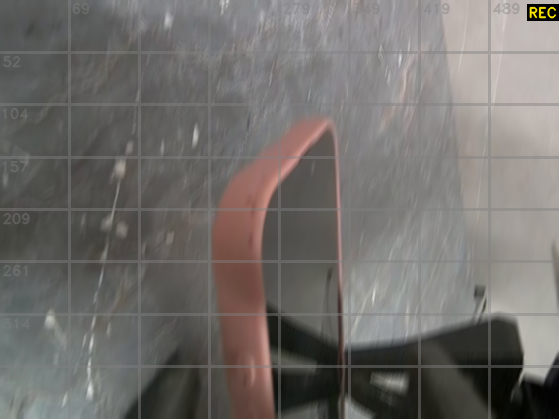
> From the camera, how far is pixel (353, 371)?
Estimated at 17.8 centimeters.
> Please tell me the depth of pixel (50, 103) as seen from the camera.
Roughly 13.0 centimeters.
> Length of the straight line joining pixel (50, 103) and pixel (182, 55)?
About 5.8 centimeters, straight-line.
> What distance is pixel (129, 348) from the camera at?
It's roughly 15.7 centimeters from the lens.
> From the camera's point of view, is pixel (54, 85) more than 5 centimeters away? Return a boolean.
True
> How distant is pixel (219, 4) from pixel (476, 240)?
Looks like 55.7 centimeters.
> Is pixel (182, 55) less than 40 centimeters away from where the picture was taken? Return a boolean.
True
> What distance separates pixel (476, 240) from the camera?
Around 61.9 centimeters.
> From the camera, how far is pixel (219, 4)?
Around 18.5 centimeters.
